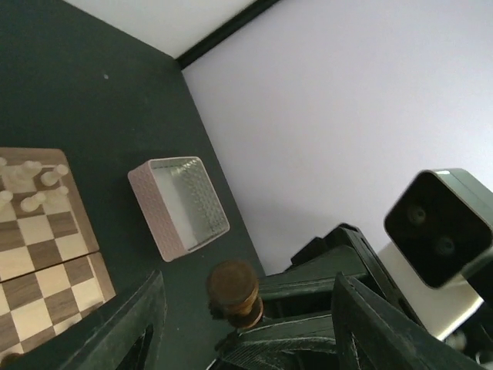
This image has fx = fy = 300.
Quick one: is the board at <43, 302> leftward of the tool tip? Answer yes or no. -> Yes
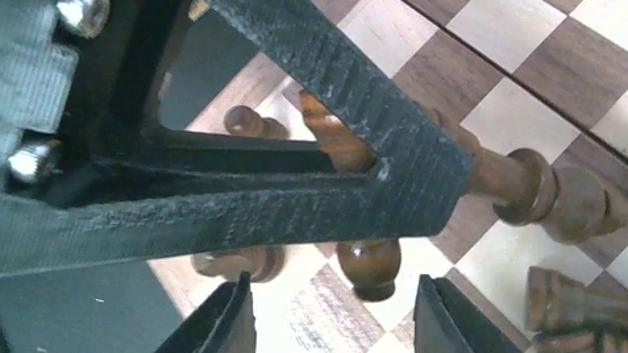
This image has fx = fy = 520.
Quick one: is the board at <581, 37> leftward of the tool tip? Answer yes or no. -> No
